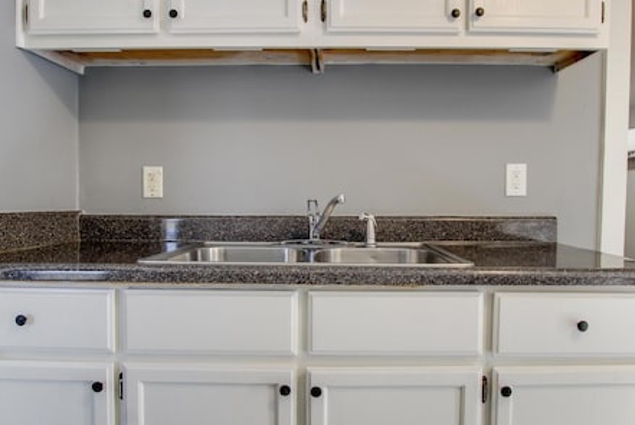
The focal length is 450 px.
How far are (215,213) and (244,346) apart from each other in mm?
699

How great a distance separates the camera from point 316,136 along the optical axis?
1.61m

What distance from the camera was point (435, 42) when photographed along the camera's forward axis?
131cm

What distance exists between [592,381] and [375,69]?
1.15 meters

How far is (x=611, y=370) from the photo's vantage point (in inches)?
39.7

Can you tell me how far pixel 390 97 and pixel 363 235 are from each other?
503 millimetres

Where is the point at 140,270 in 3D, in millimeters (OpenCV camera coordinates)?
(-399, 130, 1033)

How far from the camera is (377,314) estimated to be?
1.02 m

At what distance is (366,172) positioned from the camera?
1.61m

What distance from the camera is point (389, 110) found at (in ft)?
5.24

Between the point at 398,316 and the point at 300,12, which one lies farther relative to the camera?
the point at 300,12

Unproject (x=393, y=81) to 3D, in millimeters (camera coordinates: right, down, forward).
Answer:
(275, -467, 1592)

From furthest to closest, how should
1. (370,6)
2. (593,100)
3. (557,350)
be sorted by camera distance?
(593,100)
(370,6)
(557,350)

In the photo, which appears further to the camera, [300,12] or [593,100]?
[593,100]

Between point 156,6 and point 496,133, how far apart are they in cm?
118

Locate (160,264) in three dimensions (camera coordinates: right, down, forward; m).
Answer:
(-0.36, 0.12, 1.06)

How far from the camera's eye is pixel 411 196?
160 cm

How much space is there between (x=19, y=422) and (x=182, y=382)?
40 centimetres

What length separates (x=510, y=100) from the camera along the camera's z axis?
5.19ft

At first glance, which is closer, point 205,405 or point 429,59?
point 205,405

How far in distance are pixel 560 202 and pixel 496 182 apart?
0.79 feet

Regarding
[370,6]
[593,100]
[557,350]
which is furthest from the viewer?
[593,100]

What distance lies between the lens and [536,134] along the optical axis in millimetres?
1579
